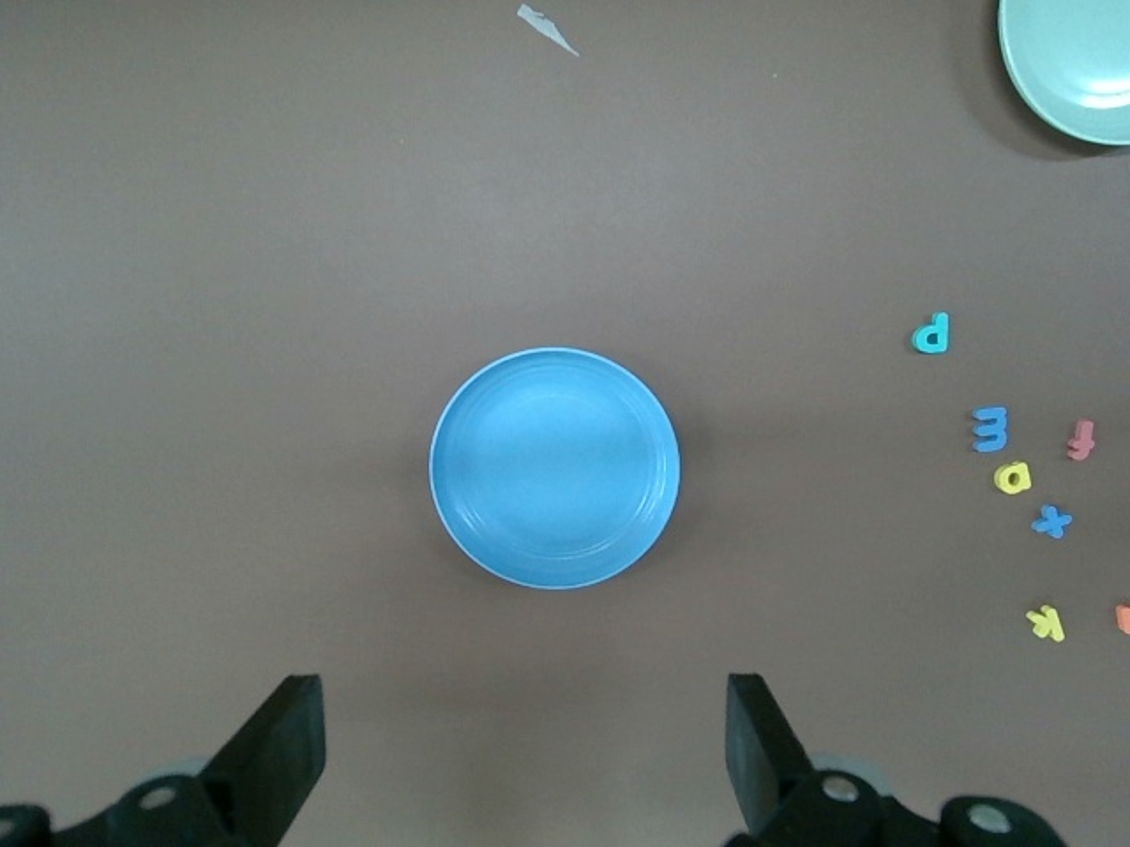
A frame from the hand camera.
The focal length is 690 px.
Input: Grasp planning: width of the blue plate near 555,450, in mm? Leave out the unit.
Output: 198
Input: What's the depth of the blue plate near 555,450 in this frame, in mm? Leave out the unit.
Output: 558
